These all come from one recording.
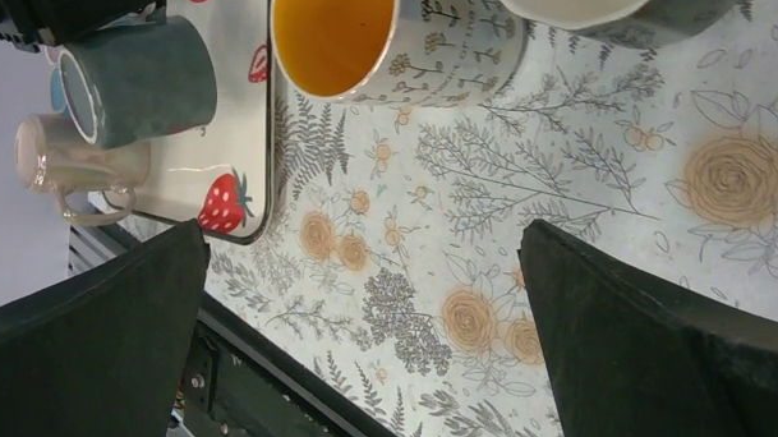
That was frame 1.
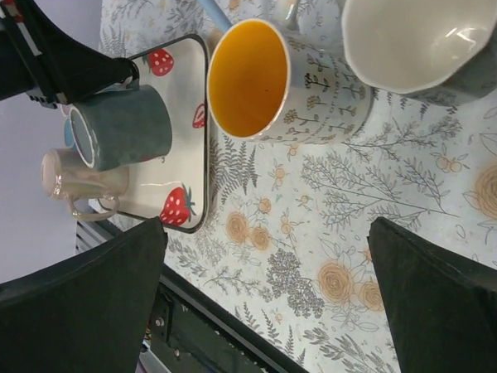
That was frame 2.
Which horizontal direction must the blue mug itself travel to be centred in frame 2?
right
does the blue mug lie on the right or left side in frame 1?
left
